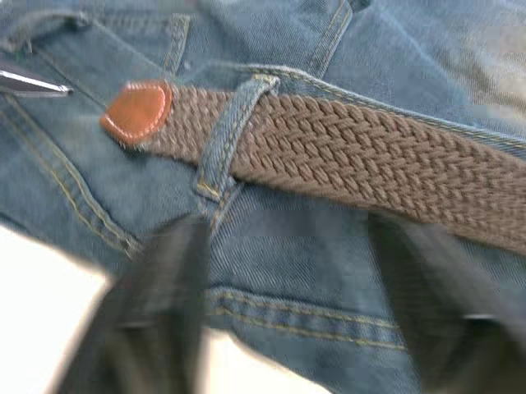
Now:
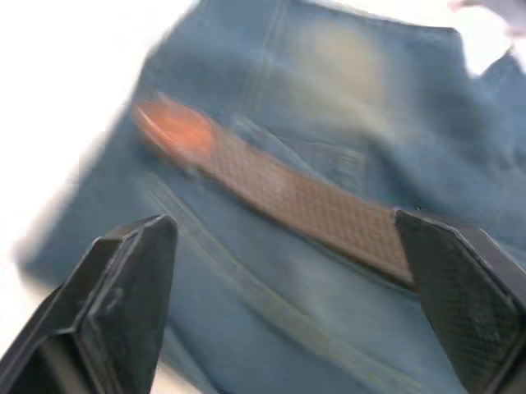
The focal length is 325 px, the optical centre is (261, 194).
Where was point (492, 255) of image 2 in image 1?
on the gripper
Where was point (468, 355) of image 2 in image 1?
on the gripper
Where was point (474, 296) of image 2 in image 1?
on the gripper
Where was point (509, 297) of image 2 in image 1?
on the gripper
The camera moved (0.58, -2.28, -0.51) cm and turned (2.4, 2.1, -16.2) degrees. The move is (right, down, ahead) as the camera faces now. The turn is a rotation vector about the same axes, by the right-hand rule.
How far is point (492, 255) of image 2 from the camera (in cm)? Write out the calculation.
In image 1: it moves with the camera, so can't triangulate
Depth by eye ≈ 6.6 cm
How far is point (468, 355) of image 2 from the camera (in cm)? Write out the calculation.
In image 1: it moves with the camera, so can't triangulate
Depth by eye ≈ 6.8 cm
